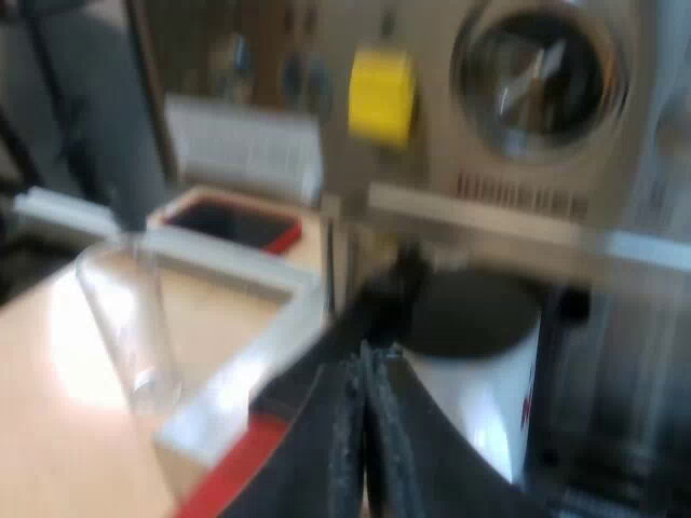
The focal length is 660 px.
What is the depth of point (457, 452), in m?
0.078
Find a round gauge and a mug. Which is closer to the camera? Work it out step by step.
Round gauge: pixel (536, 81), depth ≈ 18.1 cm
Mug: pixel (471, 340), depth ≈ 29.0 cm
Comparison: 18.1 < 29.0
Answer: round gauge
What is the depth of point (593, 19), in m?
0.167
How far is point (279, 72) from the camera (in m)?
0.219
